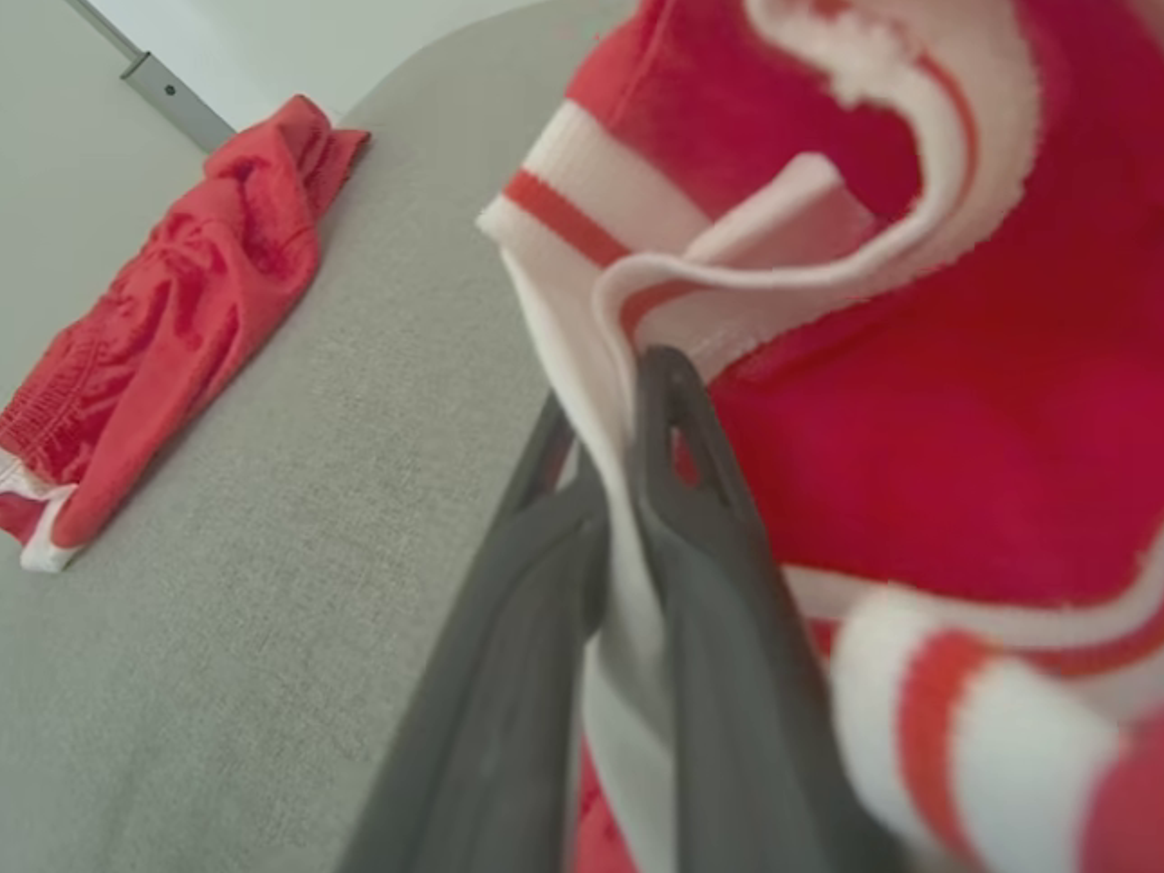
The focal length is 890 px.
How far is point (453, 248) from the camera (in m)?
0.352
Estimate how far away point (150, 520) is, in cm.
36.6
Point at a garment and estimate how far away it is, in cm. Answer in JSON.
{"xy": [139, 363], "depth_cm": 41.4}
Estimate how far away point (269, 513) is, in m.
0.315
